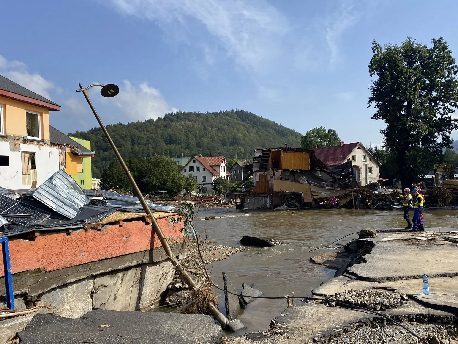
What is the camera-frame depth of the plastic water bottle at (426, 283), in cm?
553.1
